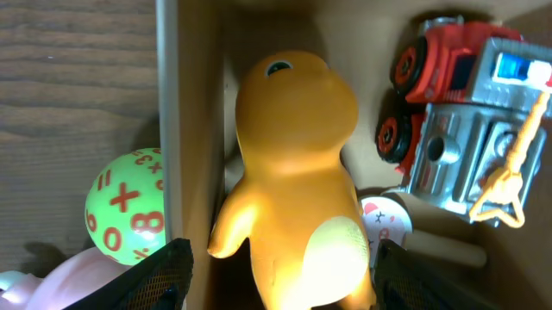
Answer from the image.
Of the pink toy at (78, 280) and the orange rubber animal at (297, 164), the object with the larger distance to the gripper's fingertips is the pink toy.
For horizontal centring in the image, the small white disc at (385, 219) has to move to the left.
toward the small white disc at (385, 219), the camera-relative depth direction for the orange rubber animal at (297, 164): farther
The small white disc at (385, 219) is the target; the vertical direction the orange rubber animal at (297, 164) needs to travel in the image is down.
